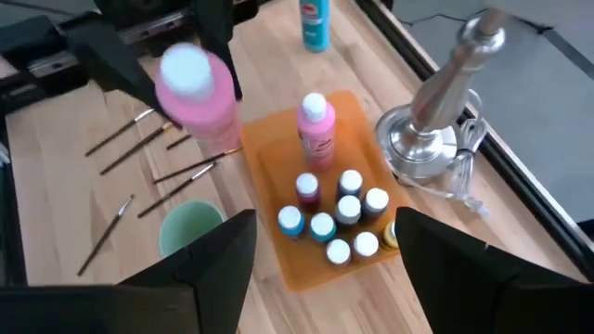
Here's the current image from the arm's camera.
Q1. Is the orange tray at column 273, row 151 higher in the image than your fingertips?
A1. yes

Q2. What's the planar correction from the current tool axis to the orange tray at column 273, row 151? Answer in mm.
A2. 63 millimetres left, 98 millimetres down

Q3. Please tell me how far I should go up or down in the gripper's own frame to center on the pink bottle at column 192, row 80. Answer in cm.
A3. 4.2 centimetres up

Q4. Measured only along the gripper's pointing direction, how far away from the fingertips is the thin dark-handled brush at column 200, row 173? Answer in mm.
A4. about 371 millimetres

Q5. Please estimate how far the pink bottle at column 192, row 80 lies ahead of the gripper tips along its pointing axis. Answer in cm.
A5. about 8.2 centimetres

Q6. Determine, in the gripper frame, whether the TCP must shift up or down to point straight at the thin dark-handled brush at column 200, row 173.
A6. down

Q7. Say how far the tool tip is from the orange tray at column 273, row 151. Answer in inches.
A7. about 16.1 inches

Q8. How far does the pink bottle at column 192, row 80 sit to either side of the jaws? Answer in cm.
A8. 7.4 centimetres left

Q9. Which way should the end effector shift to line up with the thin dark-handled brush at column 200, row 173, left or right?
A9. left

